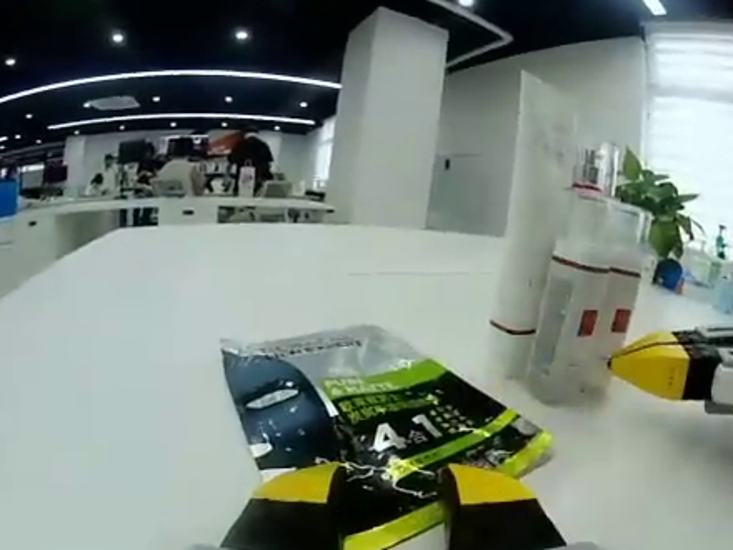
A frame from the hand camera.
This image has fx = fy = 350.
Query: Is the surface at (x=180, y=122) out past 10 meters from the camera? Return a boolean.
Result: False
